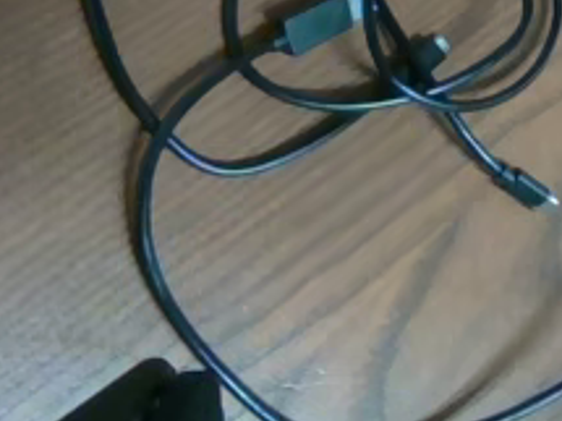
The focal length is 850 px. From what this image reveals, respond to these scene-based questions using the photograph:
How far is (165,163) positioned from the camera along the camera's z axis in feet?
0.915

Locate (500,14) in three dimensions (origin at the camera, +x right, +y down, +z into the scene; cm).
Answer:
(8.8, -7.8, 32.8)

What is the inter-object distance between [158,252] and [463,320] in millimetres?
112

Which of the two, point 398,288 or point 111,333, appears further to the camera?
point 398,288

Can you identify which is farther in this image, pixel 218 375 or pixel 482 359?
pixel 482 359

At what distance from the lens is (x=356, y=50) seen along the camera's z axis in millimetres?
305

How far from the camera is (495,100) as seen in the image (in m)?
0.320

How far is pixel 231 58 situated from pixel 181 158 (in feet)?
0.122

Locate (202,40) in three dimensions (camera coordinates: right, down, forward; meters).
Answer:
(-0.025, -0.056, 0.286)

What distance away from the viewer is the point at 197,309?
0.913ft

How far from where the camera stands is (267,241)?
28.8 cm

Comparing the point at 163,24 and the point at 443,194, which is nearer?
the point at 163,24

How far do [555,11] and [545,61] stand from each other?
23 mm

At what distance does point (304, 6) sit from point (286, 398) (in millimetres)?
132

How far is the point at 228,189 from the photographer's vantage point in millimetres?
285

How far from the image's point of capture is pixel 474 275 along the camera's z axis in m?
0.313

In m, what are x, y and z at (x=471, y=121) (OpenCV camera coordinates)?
(0.073, -0.034, 0.319)

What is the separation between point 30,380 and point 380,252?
0.375 ft

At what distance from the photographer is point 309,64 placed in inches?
11.77

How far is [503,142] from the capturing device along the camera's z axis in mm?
323

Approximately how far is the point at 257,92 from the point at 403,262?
79 mm
